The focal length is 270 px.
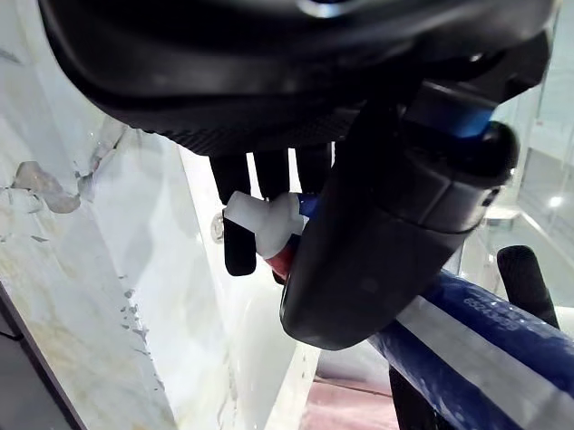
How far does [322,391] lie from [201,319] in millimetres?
671

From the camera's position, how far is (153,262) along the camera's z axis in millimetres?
204

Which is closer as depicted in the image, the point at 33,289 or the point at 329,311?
the point at 329,311

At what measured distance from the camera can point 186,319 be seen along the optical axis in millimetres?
238

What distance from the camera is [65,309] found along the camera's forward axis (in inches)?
8.35

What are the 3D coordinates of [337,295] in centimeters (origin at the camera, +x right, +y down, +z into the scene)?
(1.2, 2.0, 6.5)

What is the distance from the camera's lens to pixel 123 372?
8.63 inches

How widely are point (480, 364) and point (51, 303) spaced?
278 mm

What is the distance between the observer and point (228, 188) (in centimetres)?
13.9

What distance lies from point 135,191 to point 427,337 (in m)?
0.19

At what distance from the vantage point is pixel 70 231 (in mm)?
173

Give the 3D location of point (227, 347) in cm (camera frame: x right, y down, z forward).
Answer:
(-6.8, 15.0, 30.8)

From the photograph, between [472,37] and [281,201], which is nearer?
[472,37]

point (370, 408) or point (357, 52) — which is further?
point (370, 408)

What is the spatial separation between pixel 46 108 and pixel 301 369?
618 mm

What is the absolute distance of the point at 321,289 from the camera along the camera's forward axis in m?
0.07

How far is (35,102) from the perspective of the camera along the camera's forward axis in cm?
13.9

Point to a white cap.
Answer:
(263, 214)
